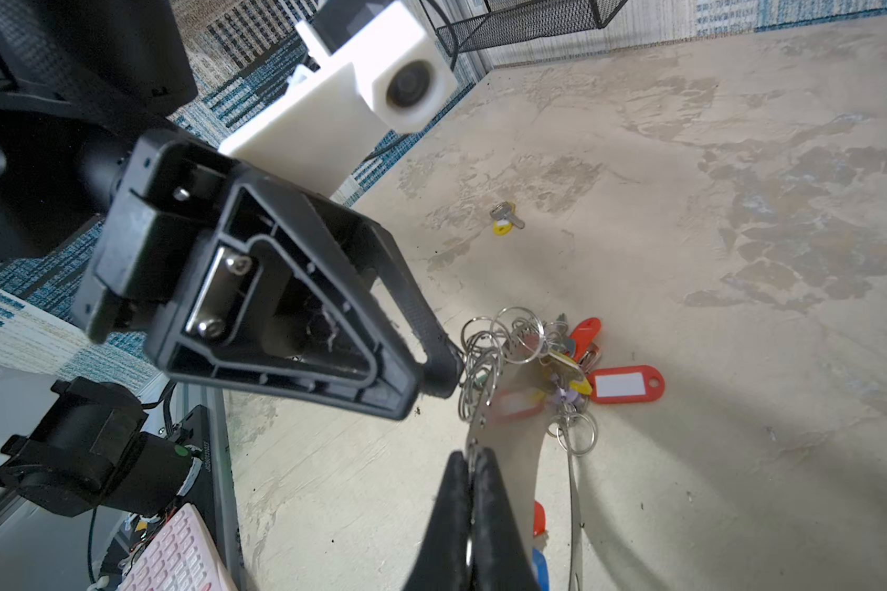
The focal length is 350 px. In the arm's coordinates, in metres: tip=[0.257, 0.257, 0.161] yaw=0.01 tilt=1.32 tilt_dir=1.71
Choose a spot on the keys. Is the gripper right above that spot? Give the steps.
Keys: pixel (503, 221)
Where the gripper would land: (595, 571)
Error right in the image ≈ -0.022 m
Error up in the image ≈ 0.294 m
Image right, in the arm's axes = (cos(yaw), sin(yaw)) = (cos(0.01), sin(0.01)) = (1.000, 0.010)
Image up, in the arm's axes = (-sin(yaw), cos(yaw)) = (-0.010, 1.000)
Move = error right * image right + error up * image up = -0.022 * (1.000, 0.010) + 0.294 * (-0.010, 1.000) = (-0.025, 0.294) m
Target = tip + move = (0.257, 0.257) + (-0.025, 0.294) = (0.232, 0.551) m
Length of the move = sqrt((-0.025)^2 + 0.294^2) = 0.295 m
Lined up (within 0.02 m)? 0.295 >= 0.02, so no
